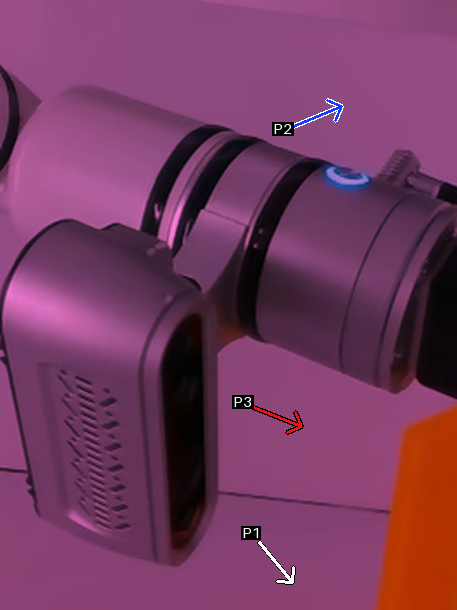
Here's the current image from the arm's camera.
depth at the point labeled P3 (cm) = 89.4
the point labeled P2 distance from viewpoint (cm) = 83.8
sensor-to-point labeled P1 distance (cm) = 78.4
